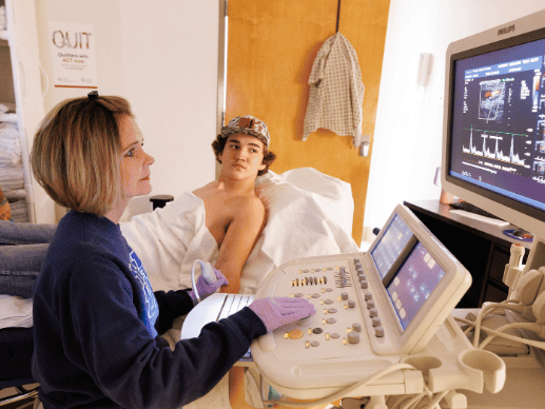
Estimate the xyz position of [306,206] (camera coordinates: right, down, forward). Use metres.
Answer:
(0.14, 0.01, 1.82)

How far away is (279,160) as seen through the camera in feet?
10.9

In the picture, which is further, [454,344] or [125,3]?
[125,3]

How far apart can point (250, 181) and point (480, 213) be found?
50.0 inches

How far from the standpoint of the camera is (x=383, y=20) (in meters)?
3.09

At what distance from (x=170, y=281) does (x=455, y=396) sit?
52.0 inches

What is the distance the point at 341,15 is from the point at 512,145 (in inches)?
103

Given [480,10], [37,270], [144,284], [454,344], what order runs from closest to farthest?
[454,344], [144,284], [37,270], [480,10]

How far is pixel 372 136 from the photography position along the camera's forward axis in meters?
3.31

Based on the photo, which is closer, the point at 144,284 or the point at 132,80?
the point at 144,284

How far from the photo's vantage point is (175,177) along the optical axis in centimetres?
329

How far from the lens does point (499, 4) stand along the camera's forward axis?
2.55 metres

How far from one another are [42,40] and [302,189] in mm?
2099

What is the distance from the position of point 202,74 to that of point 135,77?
51 centimetres

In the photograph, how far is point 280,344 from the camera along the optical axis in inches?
28.6

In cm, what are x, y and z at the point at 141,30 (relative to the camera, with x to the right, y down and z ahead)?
(-94, -124, 296)

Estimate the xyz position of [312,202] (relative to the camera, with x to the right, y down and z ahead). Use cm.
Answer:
(17, -1, 182)

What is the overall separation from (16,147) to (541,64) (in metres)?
2.67

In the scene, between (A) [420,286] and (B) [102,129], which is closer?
(A) [420,286]

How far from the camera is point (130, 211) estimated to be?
277cm

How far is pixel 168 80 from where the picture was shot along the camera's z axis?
10.2 ft

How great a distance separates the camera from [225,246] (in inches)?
71.1

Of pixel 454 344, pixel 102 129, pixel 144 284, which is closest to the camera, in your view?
pixel 454 344
